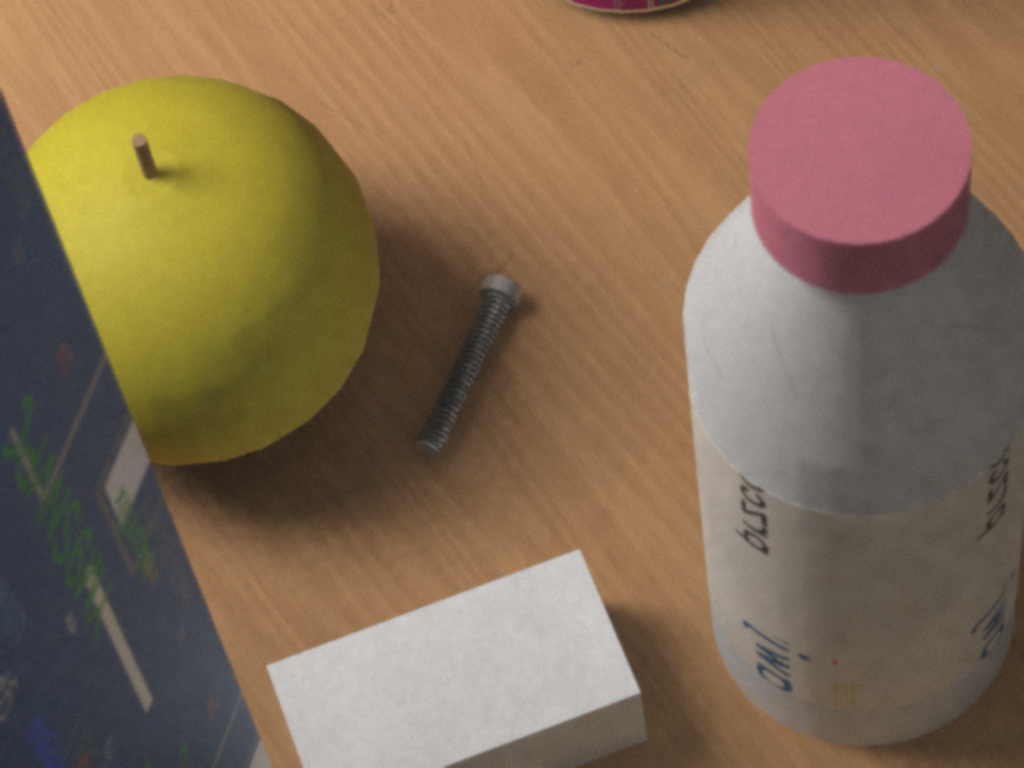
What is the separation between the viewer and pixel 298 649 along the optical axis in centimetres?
58.2

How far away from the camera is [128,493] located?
441 millimetres

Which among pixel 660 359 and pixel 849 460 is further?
pixel 660 359

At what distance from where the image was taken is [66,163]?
0.56 m

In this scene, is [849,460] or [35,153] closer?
[849,460]

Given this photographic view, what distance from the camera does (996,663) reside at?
0.56 meters

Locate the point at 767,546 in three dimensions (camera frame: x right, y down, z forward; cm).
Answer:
(3.9, 2.5, 50.9)

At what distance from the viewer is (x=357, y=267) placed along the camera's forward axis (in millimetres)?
572

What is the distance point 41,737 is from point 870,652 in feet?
0.51

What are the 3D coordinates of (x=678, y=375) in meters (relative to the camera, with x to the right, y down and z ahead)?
(0.030, -0.002, 0.602)

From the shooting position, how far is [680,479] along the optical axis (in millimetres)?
591

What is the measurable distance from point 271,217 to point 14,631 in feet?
0.52

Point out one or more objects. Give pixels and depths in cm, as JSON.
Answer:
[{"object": "bolt", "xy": [469, 360], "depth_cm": 60.1}, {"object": "bottle", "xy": [860, 410], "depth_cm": 47.1}]

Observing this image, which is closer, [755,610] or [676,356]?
[755,610]

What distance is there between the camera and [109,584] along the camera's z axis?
44.2 cm

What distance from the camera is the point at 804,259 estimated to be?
1.485 ft

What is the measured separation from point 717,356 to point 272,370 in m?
0.11

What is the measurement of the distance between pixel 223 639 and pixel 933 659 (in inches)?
4.96
